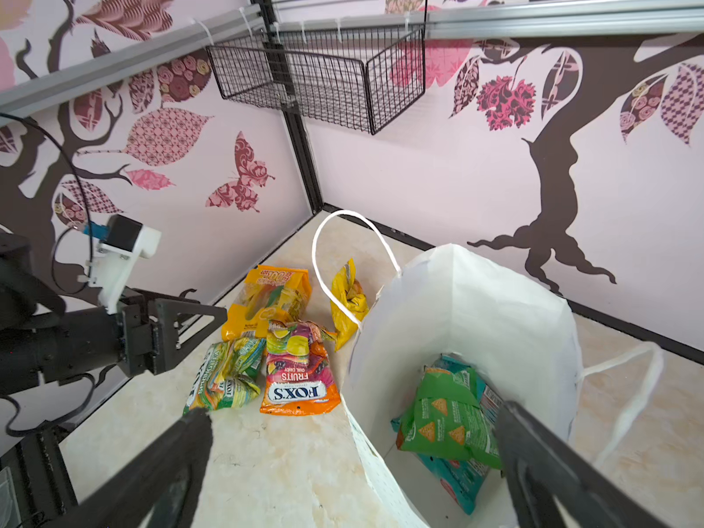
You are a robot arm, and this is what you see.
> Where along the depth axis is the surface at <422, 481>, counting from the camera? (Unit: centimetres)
41.1cm.
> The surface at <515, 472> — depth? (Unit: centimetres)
8.7cm.
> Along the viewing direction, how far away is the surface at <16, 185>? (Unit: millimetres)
428mm.
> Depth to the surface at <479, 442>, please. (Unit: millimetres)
349mm.
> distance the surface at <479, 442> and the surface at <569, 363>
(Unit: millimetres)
159mm.
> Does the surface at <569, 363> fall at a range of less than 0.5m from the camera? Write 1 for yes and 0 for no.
1
